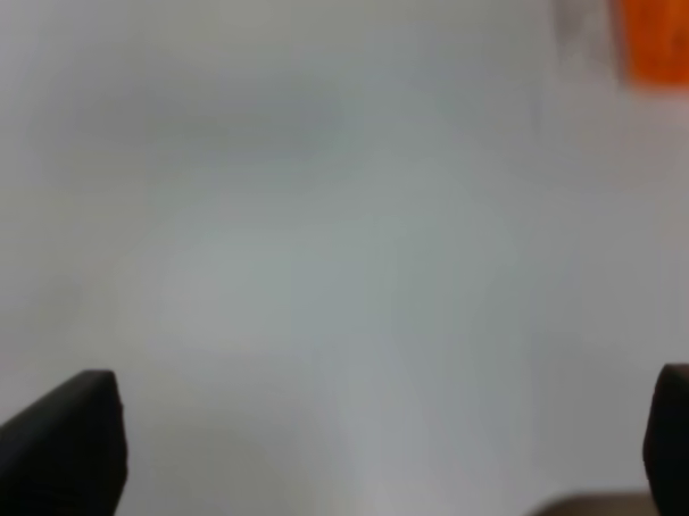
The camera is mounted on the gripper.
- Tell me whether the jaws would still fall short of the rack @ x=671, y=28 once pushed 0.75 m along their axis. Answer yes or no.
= No.
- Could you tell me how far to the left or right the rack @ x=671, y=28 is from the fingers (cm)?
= 16.9 right
